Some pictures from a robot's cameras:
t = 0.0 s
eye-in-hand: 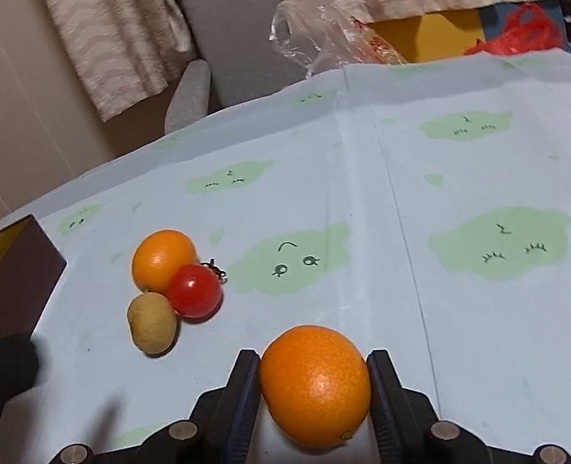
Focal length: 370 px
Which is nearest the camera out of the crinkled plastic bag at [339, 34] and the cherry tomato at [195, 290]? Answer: cherry tomato
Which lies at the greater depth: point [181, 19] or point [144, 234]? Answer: point [181, 19]
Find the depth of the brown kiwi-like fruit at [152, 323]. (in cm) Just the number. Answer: 16.2
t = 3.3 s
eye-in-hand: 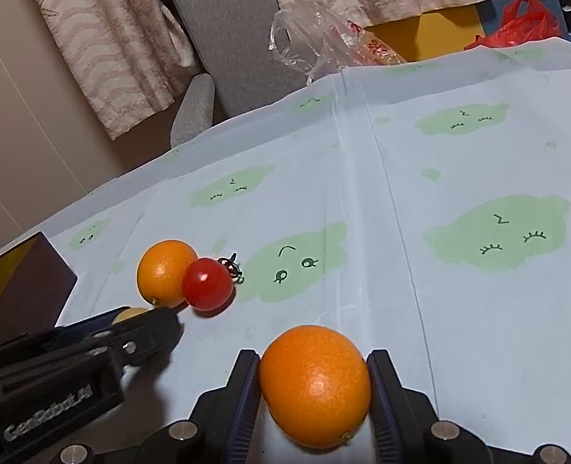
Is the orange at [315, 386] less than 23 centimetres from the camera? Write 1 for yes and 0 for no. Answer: 1
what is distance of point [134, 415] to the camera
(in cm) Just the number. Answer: 14.9
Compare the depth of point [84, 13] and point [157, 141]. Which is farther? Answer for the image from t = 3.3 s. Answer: point [157, 141]
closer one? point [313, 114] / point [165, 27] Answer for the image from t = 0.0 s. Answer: point [313, 114]
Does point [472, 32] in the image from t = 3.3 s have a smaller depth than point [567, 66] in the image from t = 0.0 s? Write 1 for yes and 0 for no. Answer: 0
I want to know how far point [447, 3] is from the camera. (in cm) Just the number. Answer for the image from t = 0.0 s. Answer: 77.7
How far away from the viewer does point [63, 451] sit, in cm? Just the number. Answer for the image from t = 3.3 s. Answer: 6.2
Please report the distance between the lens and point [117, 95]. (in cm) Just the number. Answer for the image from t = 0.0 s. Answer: 94.8
